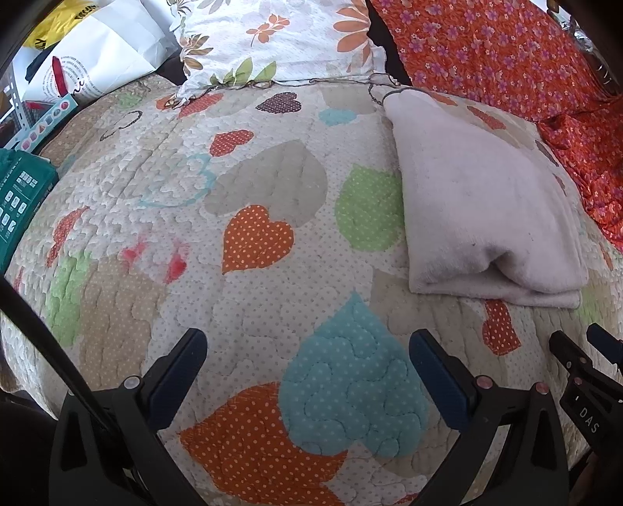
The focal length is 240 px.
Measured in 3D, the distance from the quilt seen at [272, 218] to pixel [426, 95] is 27.0 cm.
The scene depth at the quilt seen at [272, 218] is 18.1 cm.
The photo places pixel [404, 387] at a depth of 10.9 cm.
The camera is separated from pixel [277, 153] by 23.4 cm.
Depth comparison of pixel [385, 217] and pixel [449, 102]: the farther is pixel [449, 102].
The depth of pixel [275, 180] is 20.7 cm.
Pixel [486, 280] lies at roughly 12.5 cm from the camera.
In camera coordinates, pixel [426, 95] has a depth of 23.5 cm.
